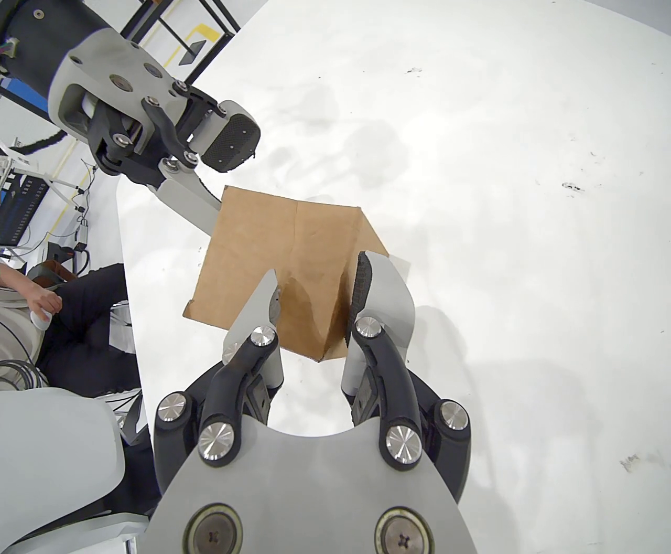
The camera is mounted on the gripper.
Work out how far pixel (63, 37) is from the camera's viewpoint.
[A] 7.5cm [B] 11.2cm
B

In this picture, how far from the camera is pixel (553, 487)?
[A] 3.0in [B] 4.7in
B

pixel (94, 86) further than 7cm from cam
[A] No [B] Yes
B

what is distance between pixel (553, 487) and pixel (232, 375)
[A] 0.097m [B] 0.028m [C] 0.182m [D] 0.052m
C

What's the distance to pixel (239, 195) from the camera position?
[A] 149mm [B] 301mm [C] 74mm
A

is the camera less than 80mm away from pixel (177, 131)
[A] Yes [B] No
B

